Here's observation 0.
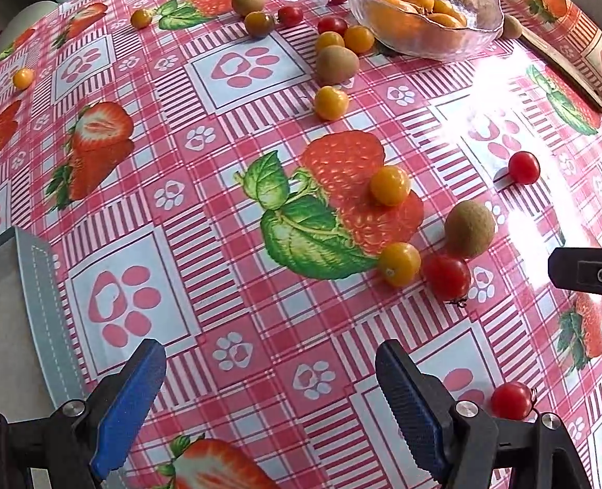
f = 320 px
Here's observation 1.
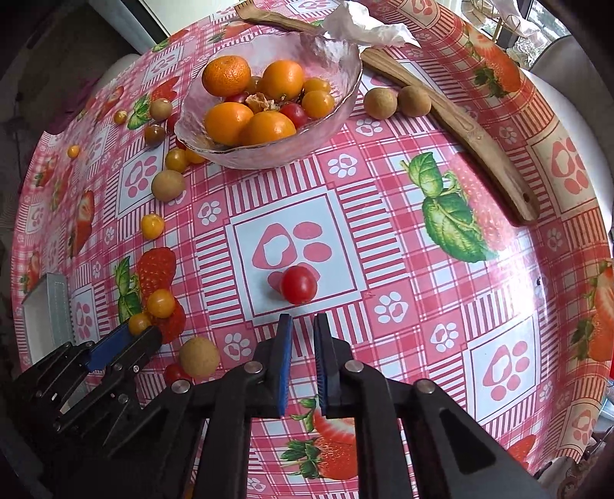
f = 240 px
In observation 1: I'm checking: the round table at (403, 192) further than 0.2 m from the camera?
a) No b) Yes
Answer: a
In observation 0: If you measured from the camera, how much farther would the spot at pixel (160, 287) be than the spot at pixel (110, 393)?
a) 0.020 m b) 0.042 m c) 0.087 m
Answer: c
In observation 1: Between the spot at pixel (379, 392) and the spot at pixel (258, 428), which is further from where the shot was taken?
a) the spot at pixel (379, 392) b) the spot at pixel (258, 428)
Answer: b
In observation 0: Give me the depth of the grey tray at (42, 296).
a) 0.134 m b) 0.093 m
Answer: a
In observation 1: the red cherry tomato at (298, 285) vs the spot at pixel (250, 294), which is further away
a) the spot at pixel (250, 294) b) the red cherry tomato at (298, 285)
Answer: a
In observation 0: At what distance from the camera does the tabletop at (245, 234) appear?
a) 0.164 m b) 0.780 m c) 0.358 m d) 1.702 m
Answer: a
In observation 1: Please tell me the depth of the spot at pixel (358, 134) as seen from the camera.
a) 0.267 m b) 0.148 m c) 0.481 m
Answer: b
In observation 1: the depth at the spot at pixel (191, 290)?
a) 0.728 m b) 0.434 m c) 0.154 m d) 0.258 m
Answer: c
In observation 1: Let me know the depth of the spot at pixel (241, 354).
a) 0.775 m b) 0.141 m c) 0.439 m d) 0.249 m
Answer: b
